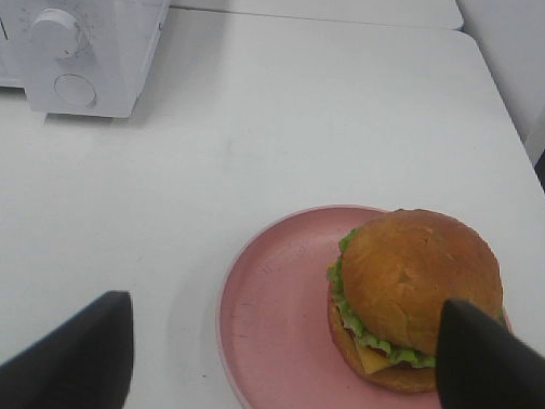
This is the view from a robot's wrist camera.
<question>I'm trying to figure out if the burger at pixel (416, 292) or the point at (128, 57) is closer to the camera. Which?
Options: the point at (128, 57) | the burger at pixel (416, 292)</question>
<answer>the burger at pixel (416, 292)</answer>
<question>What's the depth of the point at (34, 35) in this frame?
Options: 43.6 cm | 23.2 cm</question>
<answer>43.6 cm</answer>
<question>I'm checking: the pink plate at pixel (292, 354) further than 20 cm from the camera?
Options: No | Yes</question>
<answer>Yes</answer>
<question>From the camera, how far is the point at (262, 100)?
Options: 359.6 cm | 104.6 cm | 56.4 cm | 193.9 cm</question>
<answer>56.4 cm</answer>
